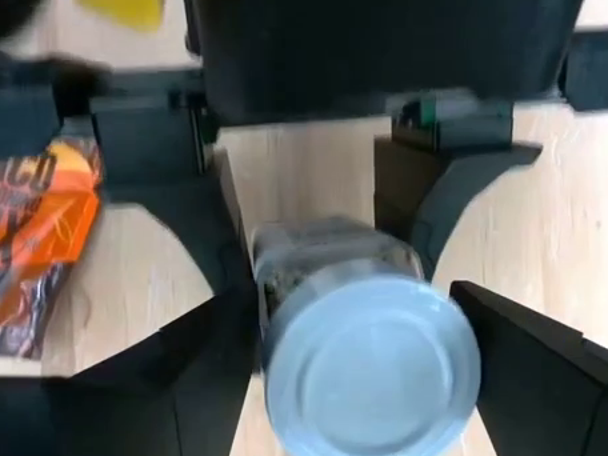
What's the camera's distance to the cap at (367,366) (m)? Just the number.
0.080
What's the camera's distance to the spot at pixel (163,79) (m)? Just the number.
0.102
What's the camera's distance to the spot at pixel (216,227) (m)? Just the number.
0.112
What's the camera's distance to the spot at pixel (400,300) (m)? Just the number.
0.079
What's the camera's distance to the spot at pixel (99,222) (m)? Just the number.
0.195
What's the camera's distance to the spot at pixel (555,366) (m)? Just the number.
0.064
